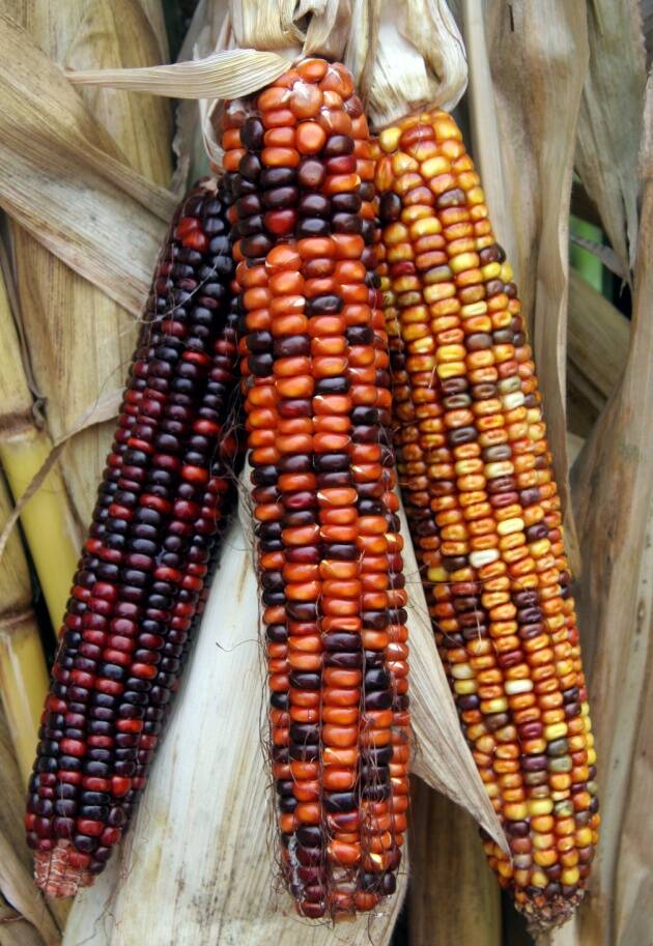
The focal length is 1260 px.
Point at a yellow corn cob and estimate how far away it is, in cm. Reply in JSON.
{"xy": [488, 509], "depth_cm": 32.5}
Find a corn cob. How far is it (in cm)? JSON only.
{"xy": [322, 482], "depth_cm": 29.8}
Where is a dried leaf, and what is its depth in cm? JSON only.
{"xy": [193, 76], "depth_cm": 30.8}
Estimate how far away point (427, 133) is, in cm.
31.8
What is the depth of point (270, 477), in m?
0.305
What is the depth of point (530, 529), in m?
0.329
